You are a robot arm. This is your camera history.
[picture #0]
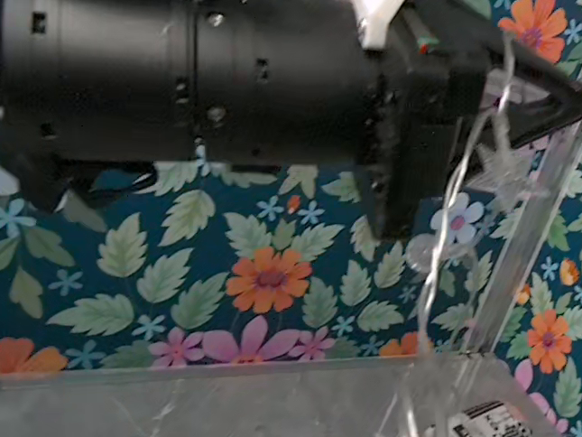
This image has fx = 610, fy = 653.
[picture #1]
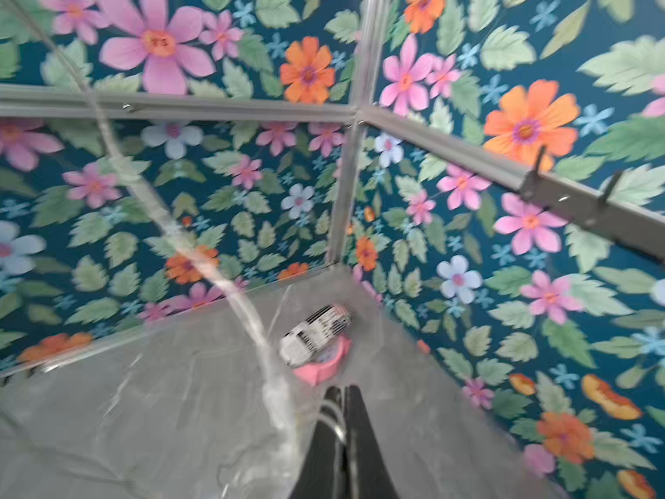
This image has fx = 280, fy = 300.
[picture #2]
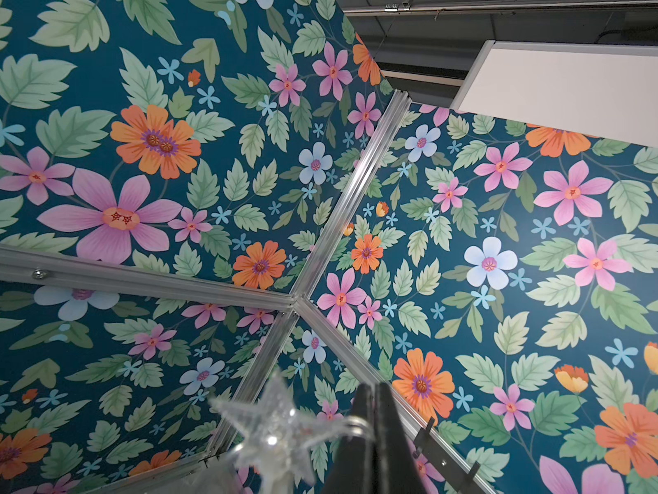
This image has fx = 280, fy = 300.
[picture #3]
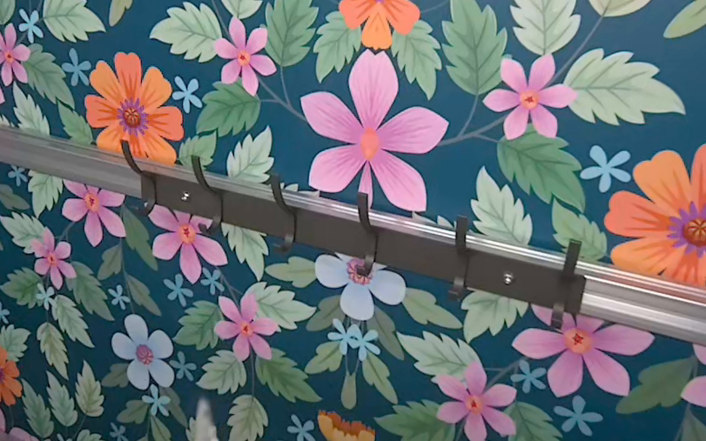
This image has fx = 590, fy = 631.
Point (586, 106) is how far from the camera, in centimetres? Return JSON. {"answer_cm": 41.0}
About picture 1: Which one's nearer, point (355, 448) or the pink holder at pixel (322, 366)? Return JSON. {"answer": "point (355, 448)"}
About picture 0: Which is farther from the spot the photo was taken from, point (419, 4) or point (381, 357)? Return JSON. {"answer": "point (381, 357)"}
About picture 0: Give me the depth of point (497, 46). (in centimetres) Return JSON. {"answer_cm": 20.3}
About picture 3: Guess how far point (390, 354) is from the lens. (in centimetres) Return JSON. {"answer_cm": 54.9}
